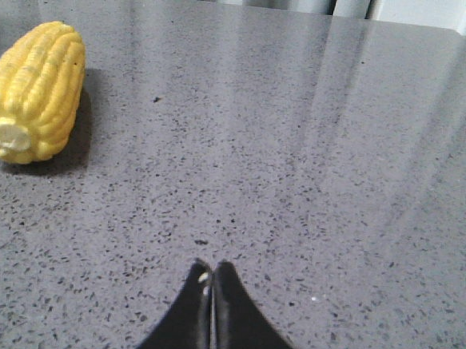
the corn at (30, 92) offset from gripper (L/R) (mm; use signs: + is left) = +93
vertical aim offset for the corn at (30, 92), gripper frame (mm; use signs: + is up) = +44
